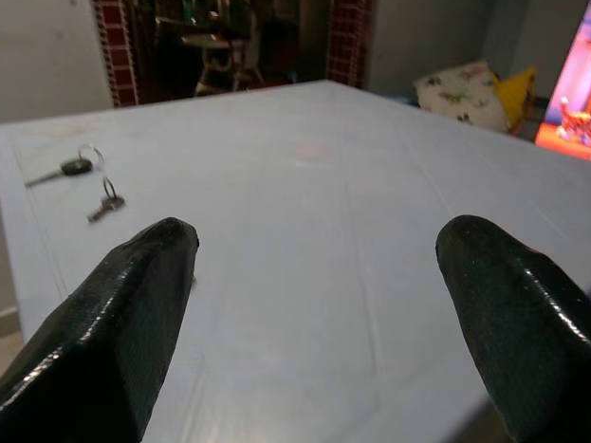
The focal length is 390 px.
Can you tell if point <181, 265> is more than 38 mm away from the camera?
Yep.
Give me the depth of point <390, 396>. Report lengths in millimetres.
232 mm.
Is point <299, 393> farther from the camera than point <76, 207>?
Nope.
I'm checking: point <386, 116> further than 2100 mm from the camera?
Nope.
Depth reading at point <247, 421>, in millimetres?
214 mm.
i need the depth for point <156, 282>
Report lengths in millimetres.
74 mm.
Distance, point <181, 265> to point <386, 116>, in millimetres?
822 mm.
